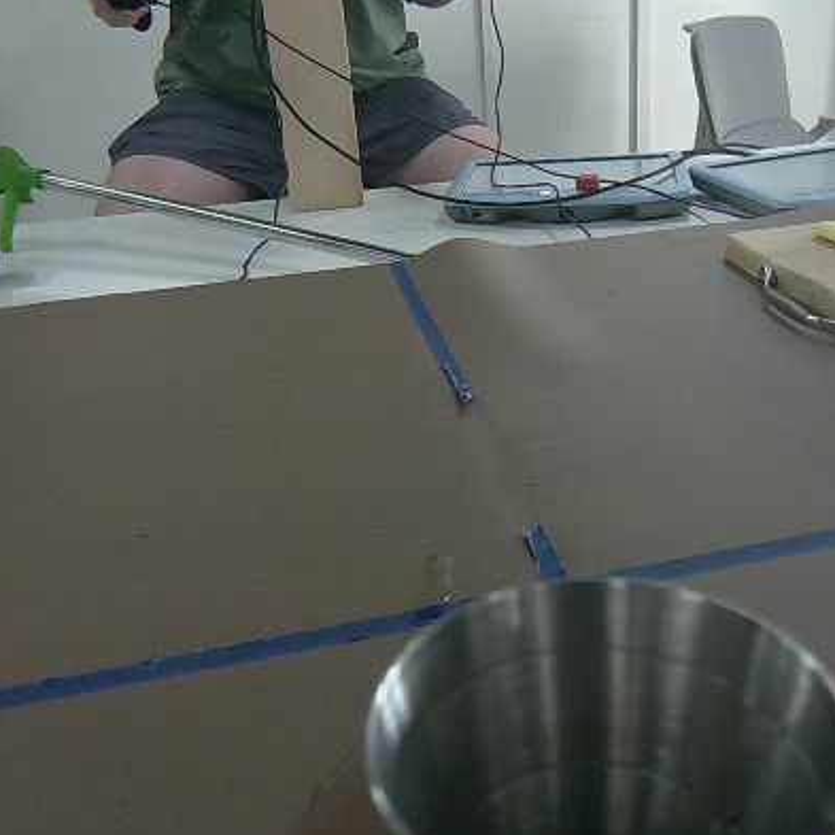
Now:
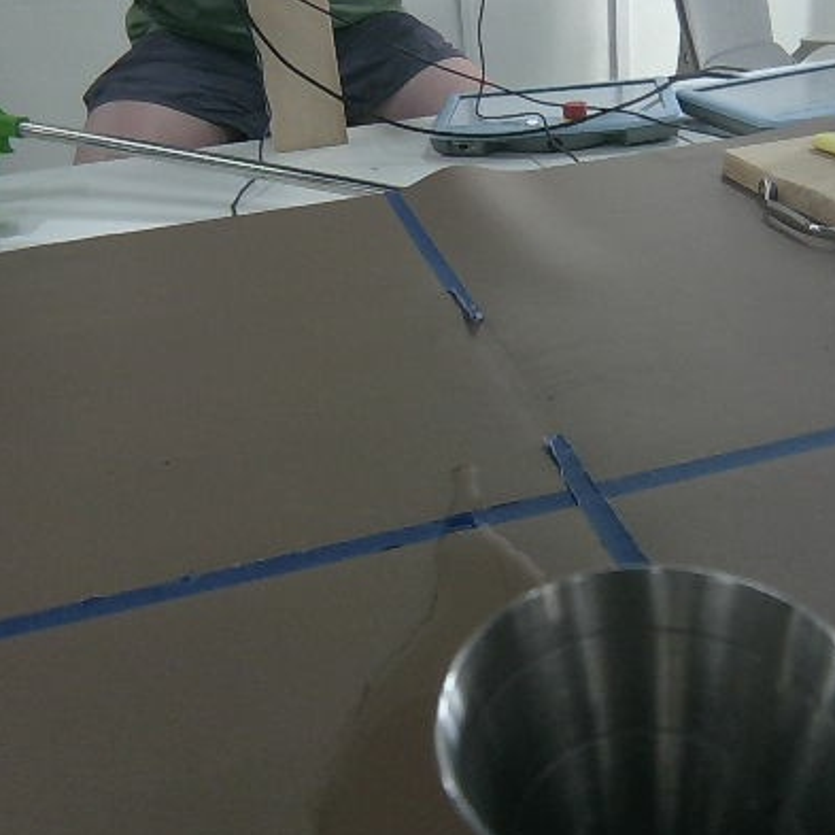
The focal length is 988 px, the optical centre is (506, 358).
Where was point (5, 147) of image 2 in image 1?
[26, 198]
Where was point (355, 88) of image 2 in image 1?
[375, 150]
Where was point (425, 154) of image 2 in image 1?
[439, 220]
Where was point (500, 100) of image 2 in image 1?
[514, 170]
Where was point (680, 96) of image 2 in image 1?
[693, 172]
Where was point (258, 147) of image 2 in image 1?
[274, 207]
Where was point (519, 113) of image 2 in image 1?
[532, 183]
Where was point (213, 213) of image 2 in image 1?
[224, 273]
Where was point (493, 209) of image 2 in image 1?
[495, 284]
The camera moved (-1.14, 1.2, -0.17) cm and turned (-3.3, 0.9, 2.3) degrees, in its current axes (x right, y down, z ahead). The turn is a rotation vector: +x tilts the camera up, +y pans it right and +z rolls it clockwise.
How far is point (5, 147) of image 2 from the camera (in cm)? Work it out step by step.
Match in image 1: (26, 198)
Lens distortion: small
With the camera's turn undone = (26, 198) rotated by (3.3, -0.9, -2.3) degrees = (-6, 158)
Parallax in x = -6 - 5 = -11 px
Pixels from centre = -6 - 506 = -512 px
Depth = (focal length * move right - pixels from centre * move ahead) / parallax = (988 * (-1.14) - (-512) * (-0.17)) / (-11) = (-1126.32 - 87.04) / (-11) = -1213.36 / (-11) = 110.3 cm
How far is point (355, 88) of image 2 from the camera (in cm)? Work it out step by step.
Match in image 1: (375, 150)
Lens distortion: small
With the camera's turn undone = (375, 150) rotated by (3.3, -0.9, -2.3) degrees = (348, 95)
Parallax in x = 348 - 355 = -7 px, too small to triangulate
Depth ~ 150.8 cm
